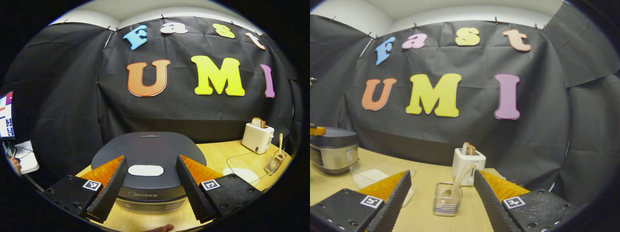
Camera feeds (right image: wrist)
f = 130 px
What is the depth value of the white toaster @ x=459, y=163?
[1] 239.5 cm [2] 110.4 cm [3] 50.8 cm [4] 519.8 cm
3
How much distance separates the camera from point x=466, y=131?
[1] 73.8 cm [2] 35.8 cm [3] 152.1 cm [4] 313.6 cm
1
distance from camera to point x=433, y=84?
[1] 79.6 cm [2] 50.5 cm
1
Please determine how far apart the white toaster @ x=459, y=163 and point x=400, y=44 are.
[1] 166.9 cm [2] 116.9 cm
2
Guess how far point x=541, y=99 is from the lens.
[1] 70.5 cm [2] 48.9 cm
1
